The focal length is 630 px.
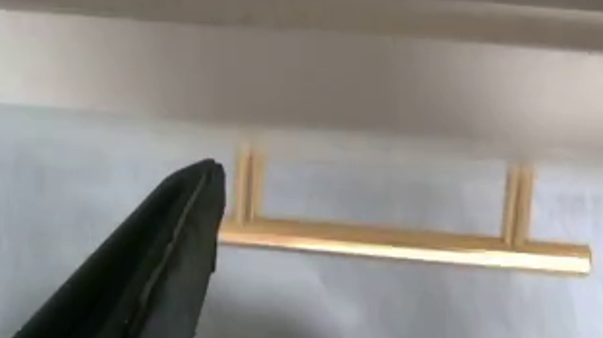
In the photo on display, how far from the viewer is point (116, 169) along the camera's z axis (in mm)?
335

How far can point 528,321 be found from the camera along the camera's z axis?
29.1 cm

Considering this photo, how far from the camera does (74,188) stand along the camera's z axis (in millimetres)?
336

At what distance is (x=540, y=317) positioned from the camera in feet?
0.948

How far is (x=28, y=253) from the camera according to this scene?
0.343 meters

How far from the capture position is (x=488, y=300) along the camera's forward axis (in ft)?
0.970
